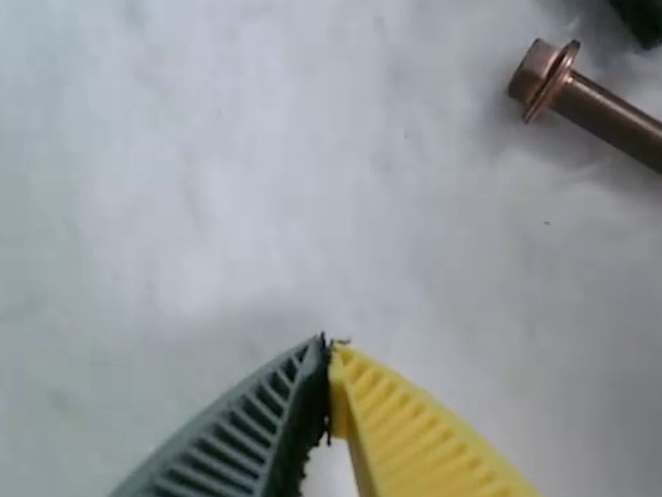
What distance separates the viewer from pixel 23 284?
0.149 m

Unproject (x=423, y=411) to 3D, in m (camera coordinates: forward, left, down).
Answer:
(0.106, -0.016, 0.029)

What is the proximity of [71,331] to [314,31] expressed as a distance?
0.092m

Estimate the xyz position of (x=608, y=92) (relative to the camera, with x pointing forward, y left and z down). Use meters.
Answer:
(0.135, -0.063, -0.036)

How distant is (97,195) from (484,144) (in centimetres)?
9.4

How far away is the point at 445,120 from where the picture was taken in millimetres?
146

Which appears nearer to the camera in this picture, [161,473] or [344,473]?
[161,473]

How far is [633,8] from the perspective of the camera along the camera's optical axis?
0.451 ft

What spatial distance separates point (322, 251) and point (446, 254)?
0.029 m

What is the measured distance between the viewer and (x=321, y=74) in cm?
15.1

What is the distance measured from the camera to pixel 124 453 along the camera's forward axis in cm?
14.0

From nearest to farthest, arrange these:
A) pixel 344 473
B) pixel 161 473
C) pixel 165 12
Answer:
pixel 161 473
pixel 344 473
pixel 165 12

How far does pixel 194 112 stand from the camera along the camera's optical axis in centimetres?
15.2

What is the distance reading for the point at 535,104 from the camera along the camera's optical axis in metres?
0.137

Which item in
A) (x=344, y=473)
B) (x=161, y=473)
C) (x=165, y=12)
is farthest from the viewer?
(x=165, y=12)

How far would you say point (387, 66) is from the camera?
14.9 centimetres

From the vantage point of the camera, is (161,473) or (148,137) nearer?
(161,473)

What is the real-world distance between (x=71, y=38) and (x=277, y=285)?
3.23 inches

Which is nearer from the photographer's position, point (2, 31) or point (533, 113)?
point (533, 113)

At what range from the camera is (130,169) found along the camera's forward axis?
15.1cm

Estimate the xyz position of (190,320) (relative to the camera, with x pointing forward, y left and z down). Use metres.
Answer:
(0.143, 0.033, 0.017)

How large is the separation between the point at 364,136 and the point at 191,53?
4.8 cm

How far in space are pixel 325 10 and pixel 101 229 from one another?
0.077m
